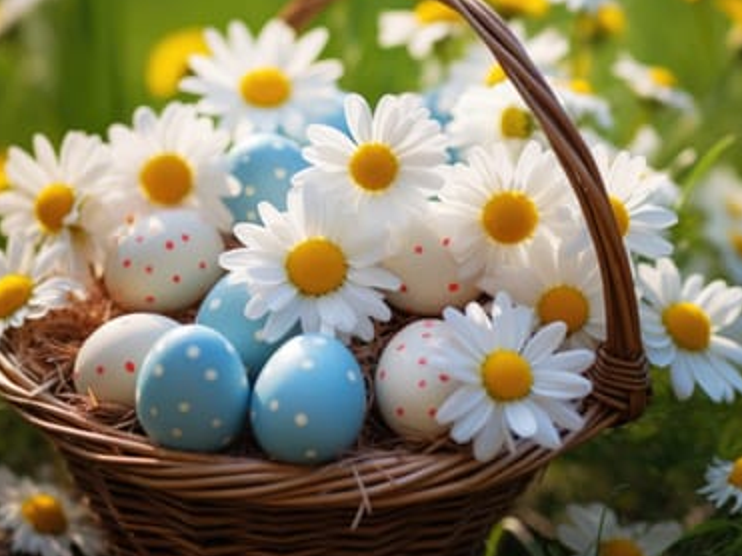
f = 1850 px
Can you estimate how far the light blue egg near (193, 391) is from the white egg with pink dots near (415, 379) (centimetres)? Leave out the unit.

9

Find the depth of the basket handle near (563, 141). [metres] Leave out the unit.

0.72

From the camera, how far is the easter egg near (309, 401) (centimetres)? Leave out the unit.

70

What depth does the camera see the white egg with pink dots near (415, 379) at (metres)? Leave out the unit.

0.73

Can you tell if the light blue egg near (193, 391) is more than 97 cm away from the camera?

No.

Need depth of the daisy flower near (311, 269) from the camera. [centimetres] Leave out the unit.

74

